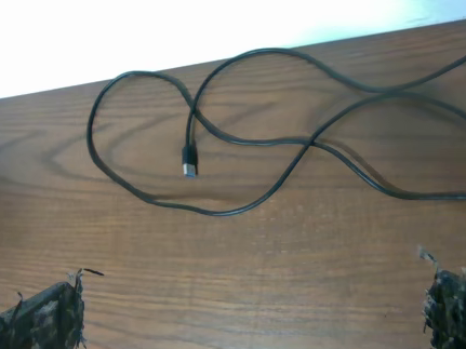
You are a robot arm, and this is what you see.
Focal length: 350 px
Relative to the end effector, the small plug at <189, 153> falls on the left.
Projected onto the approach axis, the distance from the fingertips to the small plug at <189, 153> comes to 27.7 centimeters.
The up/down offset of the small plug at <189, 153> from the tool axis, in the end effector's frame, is 5.3 centimeters down.
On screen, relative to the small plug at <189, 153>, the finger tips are lower.
